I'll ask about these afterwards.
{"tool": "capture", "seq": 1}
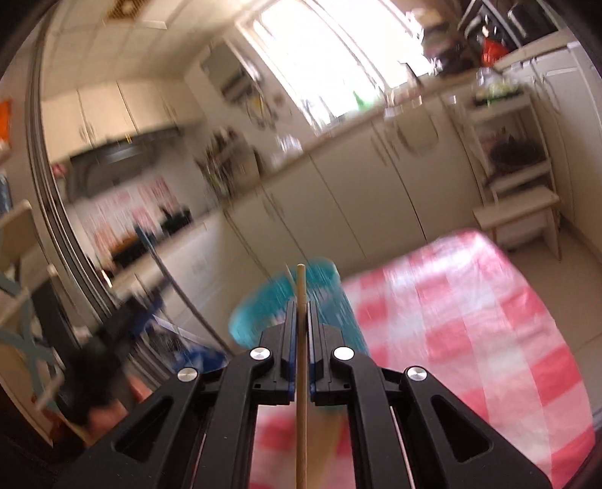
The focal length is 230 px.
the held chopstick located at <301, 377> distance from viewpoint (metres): 0.1
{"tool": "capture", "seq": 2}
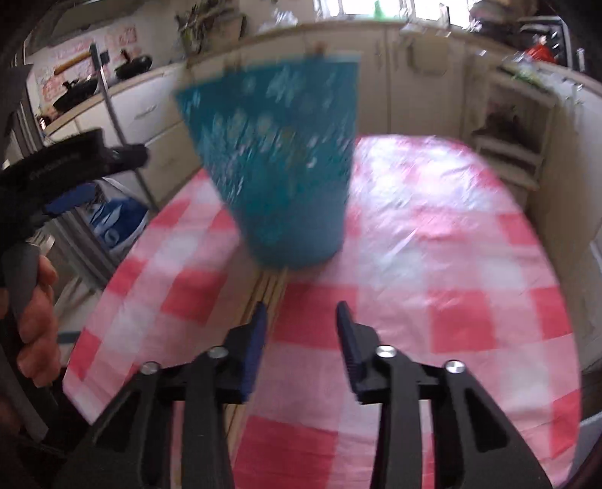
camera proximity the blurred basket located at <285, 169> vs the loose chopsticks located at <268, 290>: blurred basket
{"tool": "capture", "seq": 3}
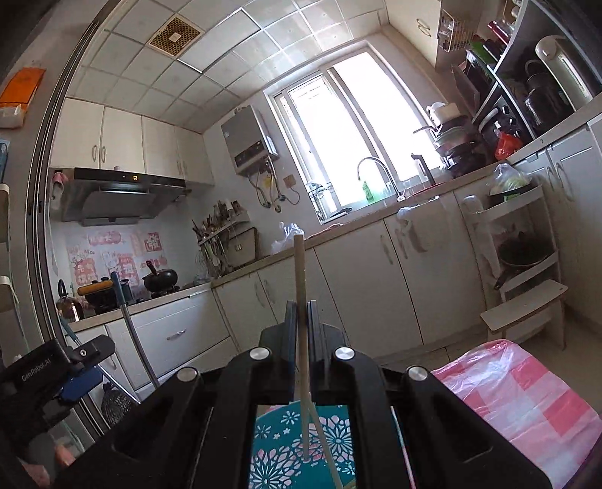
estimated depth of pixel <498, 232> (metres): 0.7
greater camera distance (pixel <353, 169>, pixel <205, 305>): pixel <353, 169>
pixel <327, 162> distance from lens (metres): 1.7
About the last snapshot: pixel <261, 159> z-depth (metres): 1.7
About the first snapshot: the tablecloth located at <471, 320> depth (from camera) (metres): 0.2
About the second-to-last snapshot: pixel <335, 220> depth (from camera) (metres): 0.2
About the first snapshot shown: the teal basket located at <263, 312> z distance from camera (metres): 0.3
